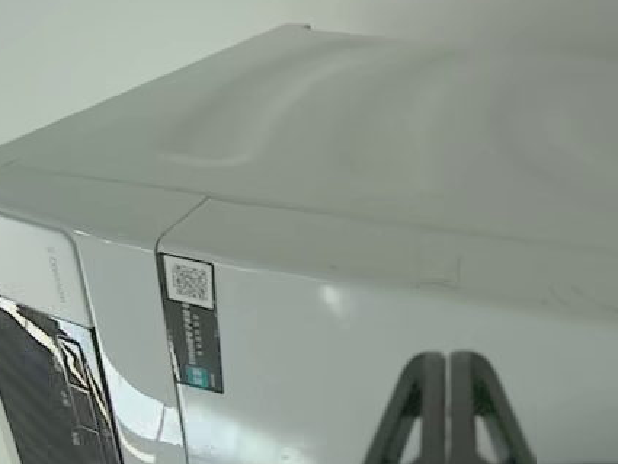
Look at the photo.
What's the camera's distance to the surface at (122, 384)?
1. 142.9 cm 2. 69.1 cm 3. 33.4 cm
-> 3. 33.4 cm
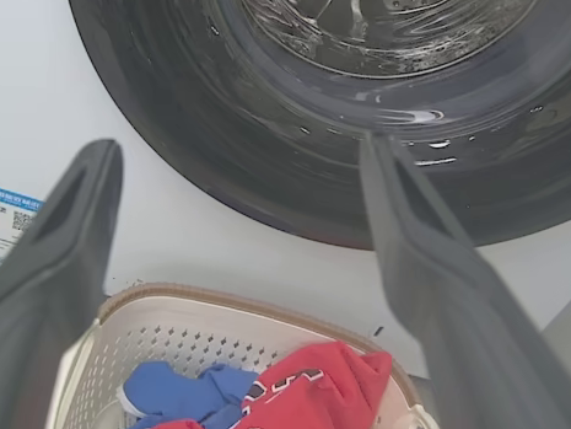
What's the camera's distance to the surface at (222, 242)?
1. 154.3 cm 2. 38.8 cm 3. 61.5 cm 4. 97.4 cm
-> 3. 61.5 cm
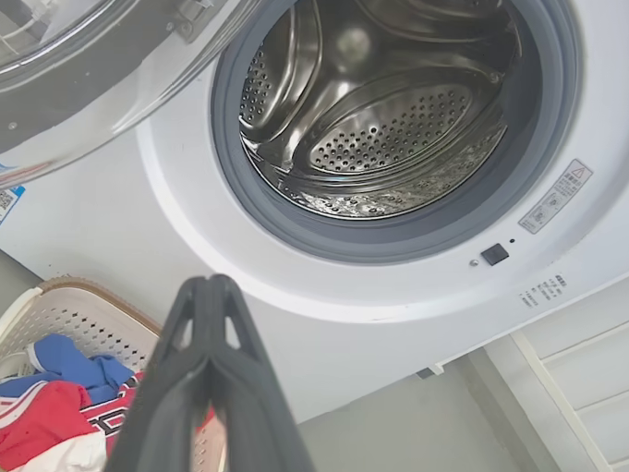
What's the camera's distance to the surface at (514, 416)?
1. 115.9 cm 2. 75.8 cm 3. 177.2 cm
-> 3. 177.2 cm
